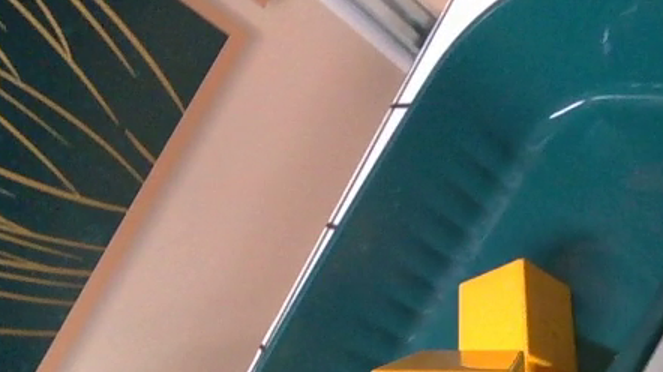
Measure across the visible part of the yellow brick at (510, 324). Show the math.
Real size ≈ 4.3 cm
Opposite edges: (459, 324), (572, 324)
Size in the image = 572 - 459 = 113 px
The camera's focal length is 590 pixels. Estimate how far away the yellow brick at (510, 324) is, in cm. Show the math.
Depth = focal length · real size / size in the image = 590 · 4.3 / 113 = 22.5 cm
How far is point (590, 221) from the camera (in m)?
0.248
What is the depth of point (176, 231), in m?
0.450
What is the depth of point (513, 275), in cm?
21.9
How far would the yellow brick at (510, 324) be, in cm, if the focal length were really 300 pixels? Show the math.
Depth = focal length · real size / size in the image = 300 · 4.3 / 113 = 11.4 cm
